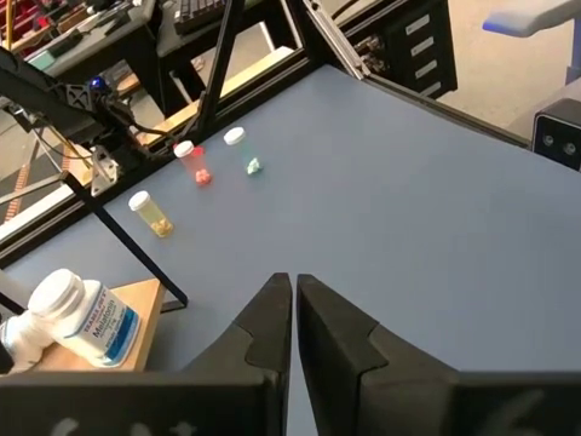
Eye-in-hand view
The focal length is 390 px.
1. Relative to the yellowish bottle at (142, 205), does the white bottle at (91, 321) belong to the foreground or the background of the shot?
The foreground.
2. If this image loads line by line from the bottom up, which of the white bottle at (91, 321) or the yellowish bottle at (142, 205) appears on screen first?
The white bottle.
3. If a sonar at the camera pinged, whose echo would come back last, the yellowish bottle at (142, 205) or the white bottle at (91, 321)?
The yellowish bottle.
